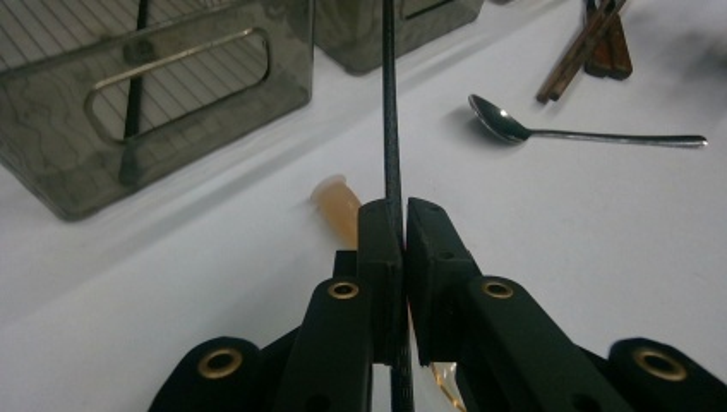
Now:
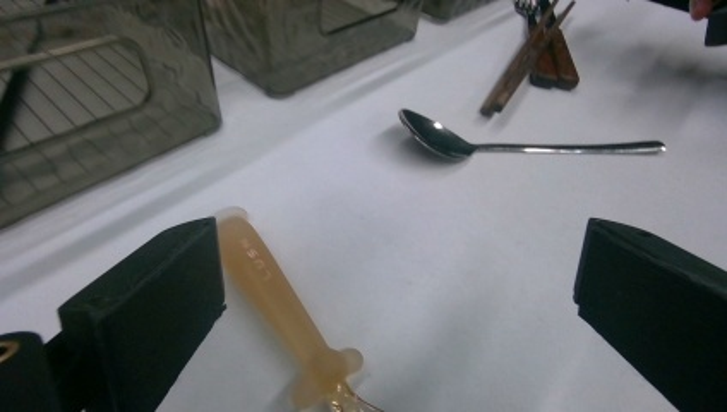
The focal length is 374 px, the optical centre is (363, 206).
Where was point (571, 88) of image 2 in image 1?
[624, 78]
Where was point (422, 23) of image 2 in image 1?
[486, 3]
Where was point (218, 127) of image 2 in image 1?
[309, 101]
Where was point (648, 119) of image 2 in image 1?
[695, 112]
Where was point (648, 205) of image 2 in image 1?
[683, 194]
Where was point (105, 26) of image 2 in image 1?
[249, 20]
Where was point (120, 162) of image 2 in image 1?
[237, 129]
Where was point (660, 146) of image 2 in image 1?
[702, 141]
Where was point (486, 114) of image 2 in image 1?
[541, 100]
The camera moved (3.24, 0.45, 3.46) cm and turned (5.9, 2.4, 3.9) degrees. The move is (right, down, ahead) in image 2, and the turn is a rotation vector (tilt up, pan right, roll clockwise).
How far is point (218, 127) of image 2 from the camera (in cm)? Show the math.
Same point in image 1: (309, 101)
Lens distortion: small
With the camera's turn undone = (309, 101) rotated by (-5.9, -2.4, -3.9) degrees = (289, 145)
Disparity in x = 289 - 218 = 71 px
Pixels from centre = 289 - 363 = -74 px
Depth = (focal length * move right - pixels from centre * move ahead) / disparity = (374 * 3.24 - (-74) * 3.46) / 71 = (1211.76 - (-256.04)) / 71 = 1467.8 / 71 = 20.7 cm
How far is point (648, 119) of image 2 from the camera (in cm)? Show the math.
Same point in image 1: (695, 112)
Lens distortion: small
With the camera's turn undone = (695, 112) rotated by (-5.9, -2.4, -3.9) degrees = (656, 134)
Disparity in y = 134 - 119 = 15 px
Pixels from centre = 134 - 206 = -72 px
Depth = (focal length * move down - pixels from centre * move ahead) / disparity = (374 * 0.45 - (-72) * 3.46) / 15 = (168.3 - (-249.12)) / 15 = 417.42 / 15 = 27.8 cm
